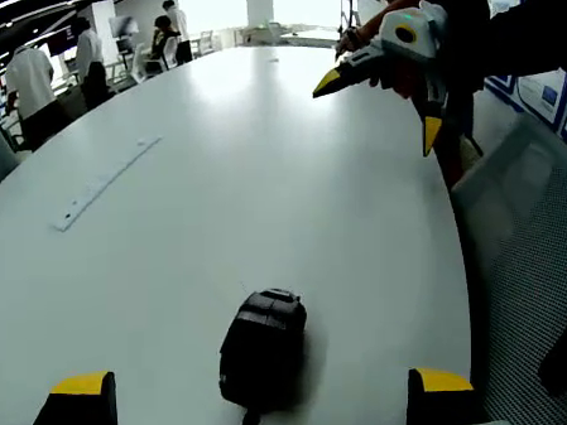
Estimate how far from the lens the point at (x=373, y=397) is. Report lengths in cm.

17.6 cm.

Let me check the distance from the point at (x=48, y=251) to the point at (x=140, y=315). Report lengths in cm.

24.3 cm.

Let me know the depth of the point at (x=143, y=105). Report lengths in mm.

760 mm.

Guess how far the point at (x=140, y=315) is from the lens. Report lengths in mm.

235 mm.

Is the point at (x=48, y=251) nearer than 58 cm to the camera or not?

Yes.

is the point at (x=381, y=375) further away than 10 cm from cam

Yes.

